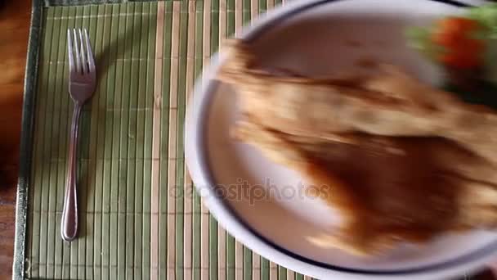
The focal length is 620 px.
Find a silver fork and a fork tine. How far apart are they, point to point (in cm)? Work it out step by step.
Silver fork: pixel (80, 97), depth ≈ 55.2 cm
Fork tine: pixel (89, 51), depth ≈ 56.1 cm
Difference in the image plane ≈ 4.2 cm
Depth difference = 56.1 - 55.2 = 0.9 cm
Total distance = sqrt(difference in the image plane^2 + depth difference^2) = sqrt(4.2^2 + 0.9^2) = 4.3 cm
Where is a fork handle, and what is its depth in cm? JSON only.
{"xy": [70, 184], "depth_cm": 53.6}
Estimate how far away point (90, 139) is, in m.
0.547
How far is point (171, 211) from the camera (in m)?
0.533
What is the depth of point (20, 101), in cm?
56.8
